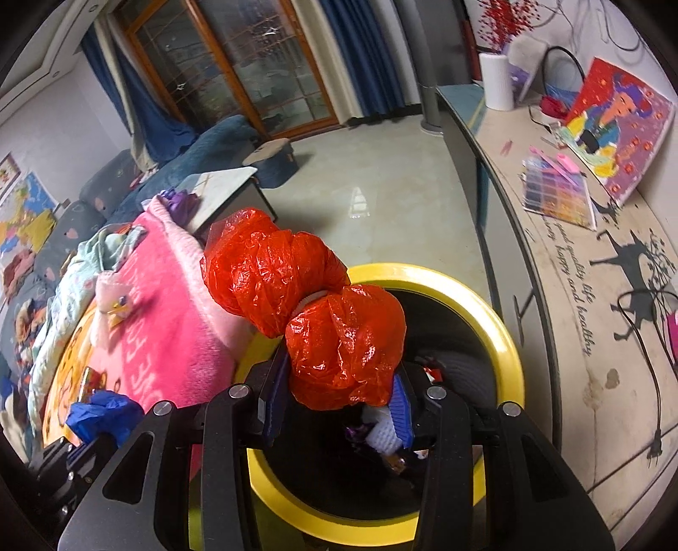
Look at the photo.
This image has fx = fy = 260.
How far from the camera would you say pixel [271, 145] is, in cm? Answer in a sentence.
It's 155.8 cm away.

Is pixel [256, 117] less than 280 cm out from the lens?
yes

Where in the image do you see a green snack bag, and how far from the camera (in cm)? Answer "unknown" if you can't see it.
unknown

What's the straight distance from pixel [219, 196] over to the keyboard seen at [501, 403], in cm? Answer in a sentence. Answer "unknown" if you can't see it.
unknown

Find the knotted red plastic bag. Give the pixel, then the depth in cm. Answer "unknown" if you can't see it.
[305, 305], 10.8 cm

